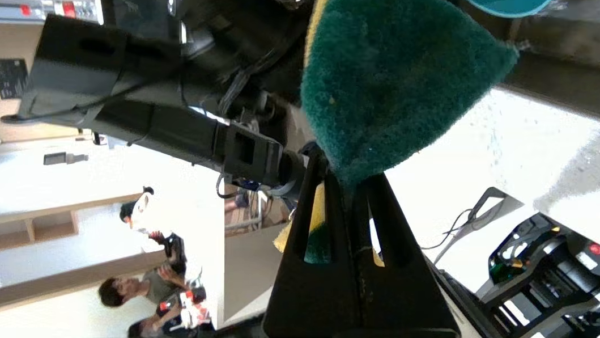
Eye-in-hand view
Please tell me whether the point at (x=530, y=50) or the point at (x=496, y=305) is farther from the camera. The point at (x=496, y=305).
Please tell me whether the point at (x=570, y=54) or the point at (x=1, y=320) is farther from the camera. The point at (x=1, y=320).
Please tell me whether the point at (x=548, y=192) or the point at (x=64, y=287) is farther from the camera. The point at (x=64, y=287).
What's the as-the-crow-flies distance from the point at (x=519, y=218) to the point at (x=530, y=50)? ~636 millimeters.
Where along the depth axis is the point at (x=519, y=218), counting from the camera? ~1008 millimeters.
